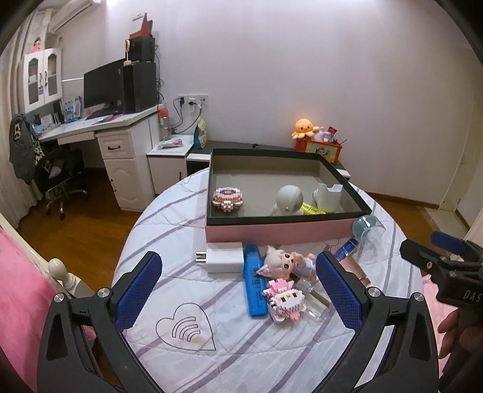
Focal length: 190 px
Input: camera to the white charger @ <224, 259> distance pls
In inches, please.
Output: 9.1 in
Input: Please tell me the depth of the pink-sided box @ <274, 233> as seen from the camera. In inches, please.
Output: 10.3 in
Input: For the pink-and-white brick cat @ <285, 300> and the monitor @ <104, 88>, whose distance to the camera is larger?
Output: the monitor
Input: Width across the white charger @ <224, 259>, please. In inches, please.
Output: 1.6 in
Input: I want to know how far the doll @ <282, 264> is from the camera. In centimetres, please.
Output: 21.6 cm
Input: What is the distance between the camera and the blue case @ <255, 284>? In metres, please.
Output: 0.210 m
